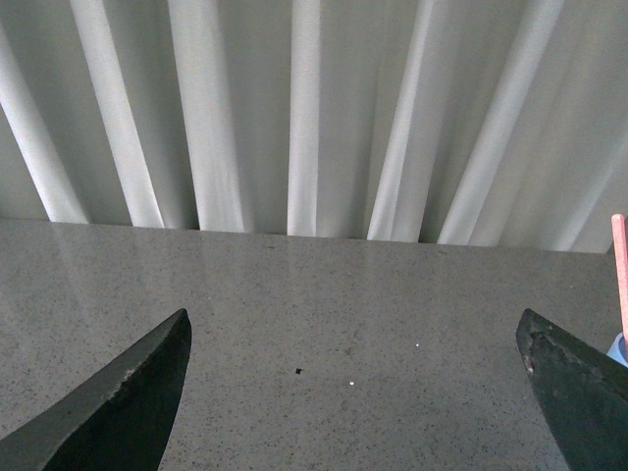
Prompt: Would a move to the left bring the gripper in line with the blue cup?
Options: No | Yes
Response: No

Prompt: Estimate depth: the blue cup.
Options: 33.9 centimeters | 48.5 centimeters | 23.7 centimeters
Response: 33.9 centimeters

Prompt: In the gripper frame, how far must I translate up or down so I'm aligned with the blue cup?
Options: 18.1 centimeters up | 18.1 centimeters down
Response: 18.1 centimeters down

